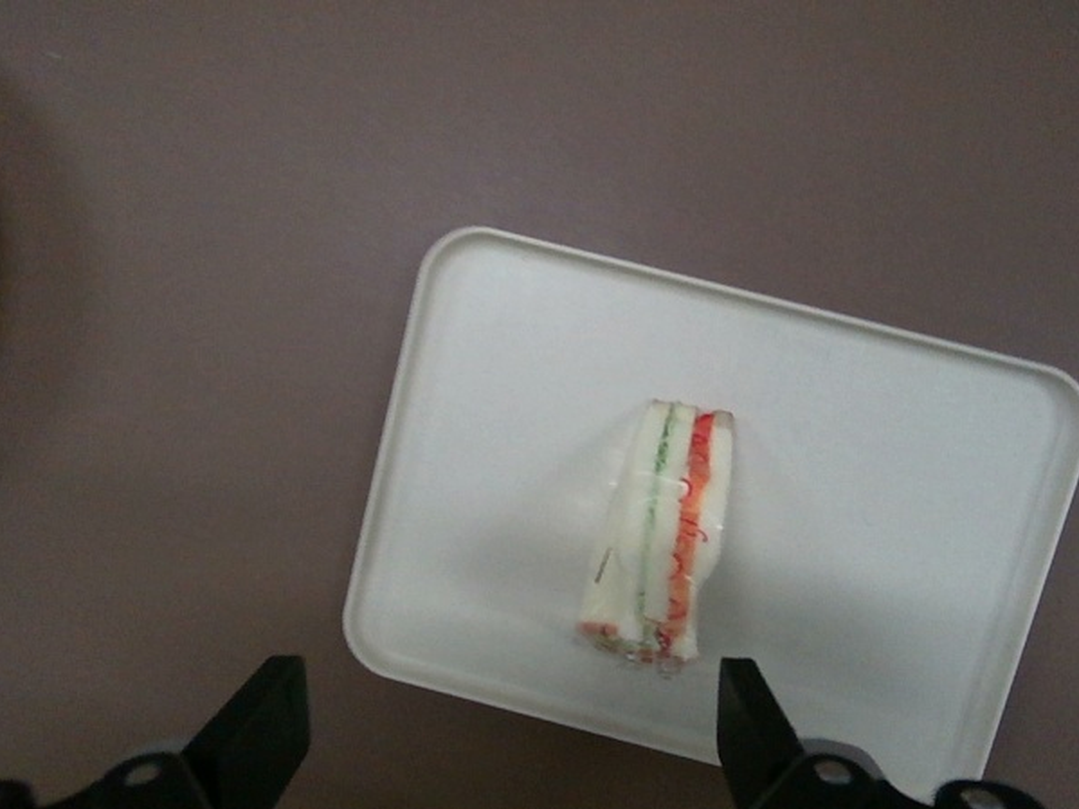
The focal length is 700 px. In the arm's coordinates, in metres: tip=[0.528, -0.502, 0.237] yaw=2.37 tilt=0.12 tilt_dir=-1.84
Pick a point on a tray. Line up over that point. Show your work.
Tray: pixel (908, 463)
Going straight down, the gripper lands at: (572, 509)
Offset right in the picture ≈ 0.187 m
Offset up in the picture ≈ 0.026 m
Picture right, in the arm's axes = (cos(yaw), sin(yaw)) = (cos(2.37), sin(2.37)) = (-0.717, 0.697)
Picture up, in the arm's axes = (-sin(yaw), cos(yaw)) = (-0.697, -0.717)
Move = offset right · picture right + offset up · picture up = 0.187 · (-0.717, 0.697) + 0.026 · (-0.697, -0.717) = (-0.152, 0.112) m
Target = tip + move = (0.528, -0.502) + (-0.152, 0.112) = (0.376, -0.390) m
Length of the move = √((-0.152)² + 0.112²) = 0.189 m
Lined up before the move (within 0.02 m)? 0.189 ≥ 0.02, so no
